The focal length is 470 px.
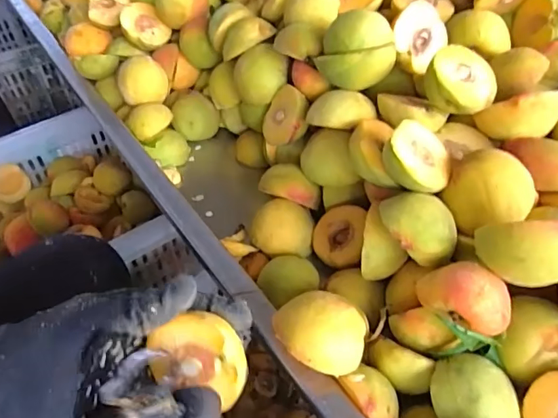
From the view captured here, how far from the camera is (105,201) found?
75.8cm

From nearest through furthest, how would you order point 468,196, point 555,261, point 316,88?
point 555,261 < point 468,196 < point 316,88

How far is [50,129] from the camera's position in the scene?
85.7 centimetres

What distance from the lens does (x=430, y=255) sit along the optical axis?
13.34 inches

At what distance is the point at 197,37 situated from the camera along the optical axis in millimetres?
556

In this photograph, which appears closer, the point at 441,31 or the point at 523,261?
the point at 523,261

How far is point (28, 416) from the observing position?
245 mm

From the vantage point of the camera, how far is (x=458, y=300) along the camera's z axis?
305 millimetres

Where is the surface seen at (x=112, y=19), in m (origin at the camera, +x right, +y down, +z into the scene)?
(-0.219, -0.249, 0.609)

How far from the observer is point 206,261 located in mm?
396

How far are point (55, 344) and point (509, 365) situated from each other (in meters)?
0.286

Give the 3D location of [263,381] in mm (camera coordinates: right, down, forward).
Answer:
(-22, 242, 660)

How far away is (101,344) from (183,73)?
16.13 inches

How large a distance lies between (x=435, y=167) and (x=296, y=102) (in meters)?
0.165

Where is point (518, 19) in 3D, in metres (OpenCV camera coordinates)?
(0.250, -0.198, 0.493)

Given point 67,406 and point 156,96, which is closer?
point 67,406

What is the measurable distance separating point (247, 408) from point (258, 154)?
0.333m

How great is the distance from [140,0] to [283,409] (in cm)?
56.8

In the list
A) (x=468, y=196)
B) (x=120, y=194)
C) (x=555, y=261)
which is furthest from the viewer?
(x=120, y=194)

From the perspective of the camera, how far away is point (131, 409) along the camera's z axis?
227 millimetres

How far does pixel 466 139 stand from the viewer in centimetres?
41.5

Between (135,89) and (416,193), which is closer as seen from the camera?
(416,193)

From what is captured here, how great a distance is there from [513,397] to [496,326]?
49 millimetres
